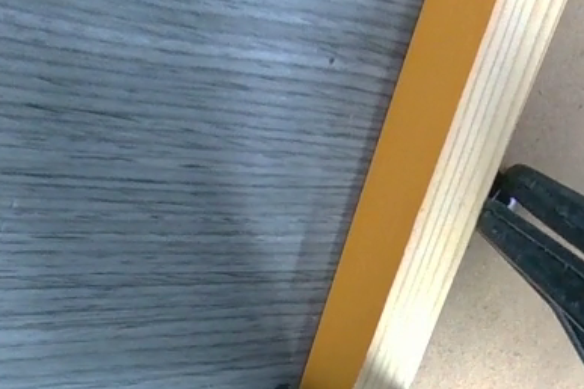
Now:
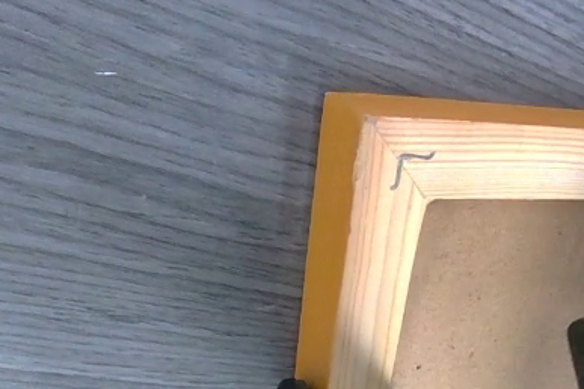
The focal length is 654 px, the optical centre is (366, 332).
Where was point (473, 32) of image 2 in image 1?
out of view
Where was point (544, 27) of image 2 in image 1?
out of view
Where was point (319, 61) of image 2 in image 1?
out of view
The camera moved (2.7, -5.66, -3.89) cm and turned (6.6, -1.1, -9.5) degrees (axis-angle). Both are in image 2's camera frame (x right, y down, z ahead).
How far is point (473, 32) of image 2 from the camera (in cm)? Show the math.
In image 1: out of view, so can't triangulate
Estimated depth ≈ 12.8 cm
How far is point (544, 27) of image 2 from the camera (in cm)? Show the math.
In image 1: out of view, so can't triangulate
Estimated depth ≈ 13.3 cm
